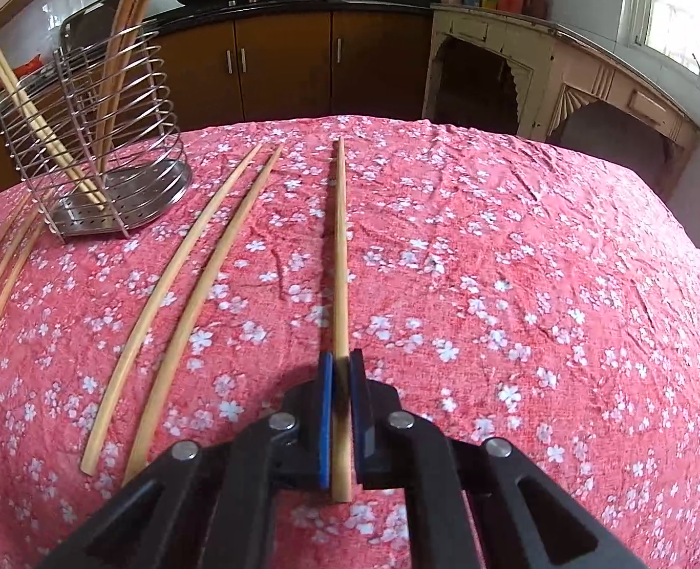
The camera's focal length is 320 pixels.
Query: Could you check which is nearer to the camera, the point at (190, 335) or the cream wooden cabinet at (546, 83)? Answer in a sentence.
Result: The point at (190, 335) is closer to the camera.
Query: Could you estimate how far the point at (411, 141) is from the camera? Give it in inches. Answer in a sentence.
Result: That's 10.7 in.
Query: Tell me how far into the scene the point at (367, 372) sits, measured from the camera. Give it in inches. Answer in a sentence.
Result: It's about 5.1 in away.
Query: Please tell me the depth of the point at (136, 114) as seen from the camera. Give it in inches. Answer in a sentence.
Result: Its depth is about 39.9 in.
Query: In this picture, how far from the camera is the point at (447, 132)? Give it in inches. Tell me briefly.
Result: About 11.8 in from the camera.
